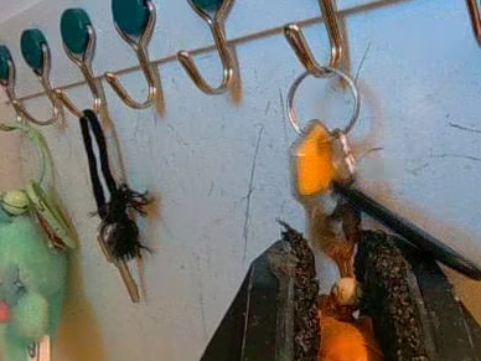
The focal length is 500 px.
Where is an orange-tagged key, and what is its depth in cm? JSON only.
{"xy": [314, 154], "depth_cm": 12.2}
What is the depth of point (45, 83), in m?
0.23
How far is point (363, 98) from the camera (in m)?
0.13
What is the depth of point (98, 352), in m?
0.29
